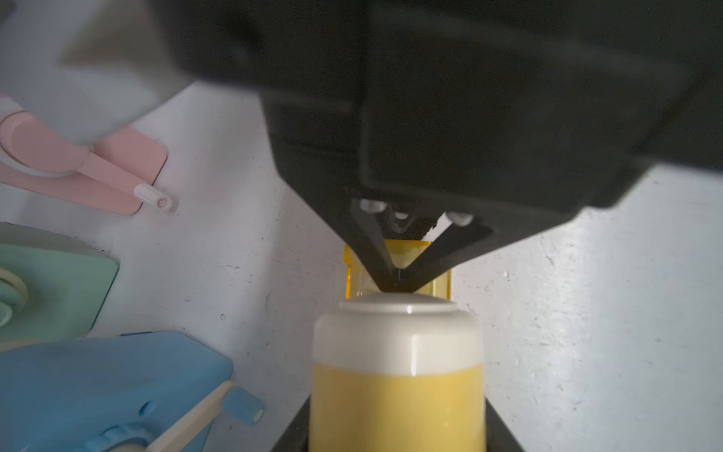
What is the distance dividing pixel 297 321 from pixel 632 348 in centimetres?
17.1

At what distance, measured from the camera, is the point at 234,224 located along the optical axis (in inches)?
6.78

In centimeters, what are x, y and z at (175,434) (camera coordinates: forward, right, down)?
(10.9, -8.7, 8.0)

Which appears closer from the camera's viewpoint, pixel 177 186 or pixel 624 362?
pixel 624 362

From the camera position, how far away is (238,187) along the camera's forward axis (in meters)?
0.177

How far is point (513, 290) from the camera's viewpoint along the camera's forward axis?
0.433 ft

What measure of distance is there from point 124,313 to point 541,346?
10.41 inches

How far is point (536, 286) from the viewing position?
13.1cm

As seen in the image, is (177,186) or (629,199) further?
(177,186)

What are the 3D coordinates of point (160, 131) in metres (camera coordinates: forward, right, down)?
(0.200, -0.171, -0.078)

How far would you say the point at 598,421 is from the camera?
4.59 inches

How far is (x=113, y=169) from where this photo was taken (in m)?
0.158

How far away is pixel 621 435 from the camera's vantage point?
114 mm

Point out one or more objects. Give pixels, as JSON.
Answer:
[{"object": "yellow pencil sharpener", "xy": [398, 390]}]

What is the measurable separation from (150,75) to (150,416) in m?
0.123

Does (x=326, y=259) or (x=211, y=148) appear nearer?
(x=326, y=259)

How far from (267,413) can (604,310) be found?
7.34 inches

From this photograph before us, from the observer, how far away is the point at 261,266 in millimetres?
163
